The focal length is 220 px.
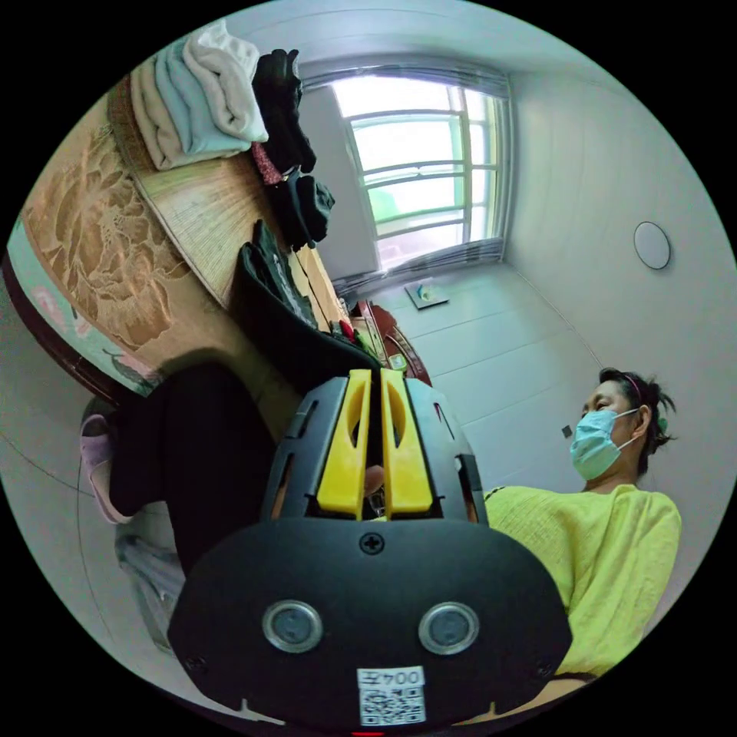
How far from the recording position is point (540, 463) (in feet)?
5.24

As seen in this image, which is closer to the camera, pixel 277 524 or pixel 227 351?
pixel 277 524

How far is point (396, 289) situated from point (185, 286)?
3.28 meters

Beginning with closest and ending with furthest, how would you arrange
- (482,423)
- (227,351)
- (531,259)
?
(227,351)
(482,423)
(531,259)

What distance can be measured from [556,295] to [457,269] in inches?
63.67

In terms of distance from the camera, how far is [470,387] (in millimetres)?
2164

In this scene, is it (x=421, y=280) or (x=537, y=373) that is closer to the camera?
(x=537, y=373)

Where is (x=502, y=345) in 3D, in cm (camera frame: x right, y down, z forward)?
(158.6, -35.3, 232.3)

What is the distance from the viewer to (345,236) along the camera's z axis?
2489 mm

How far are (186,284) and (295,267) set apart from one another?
782 mm

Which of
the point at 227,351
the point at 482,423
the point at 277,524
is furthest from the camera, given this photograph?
the point at 482,423

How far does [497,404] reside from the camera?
200.2cm

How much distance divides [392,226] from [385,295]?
1.04 meters

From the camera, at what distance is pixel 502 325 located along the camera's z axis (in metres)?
2.47

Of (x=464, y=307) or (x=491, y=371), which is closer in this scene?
(x=491, y=371)

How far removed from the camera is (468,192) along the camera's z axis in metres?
2.27

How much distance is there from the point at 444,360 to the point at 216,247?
2.38 meters

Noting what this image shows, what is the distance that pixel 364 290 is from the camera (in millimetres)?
3172

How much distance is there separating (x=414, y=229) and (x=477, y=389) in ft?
7.75

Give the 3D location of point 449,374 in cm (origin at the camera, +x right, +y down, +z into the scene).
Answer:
(86.6, -1.1, 229.7)

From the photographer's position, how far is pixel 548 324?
2.31 meters

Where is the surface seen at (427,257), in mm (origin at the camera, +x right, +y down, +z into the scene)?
(852, -1774, 2938)

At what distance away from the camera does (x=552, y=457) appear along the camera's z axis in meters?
1.58
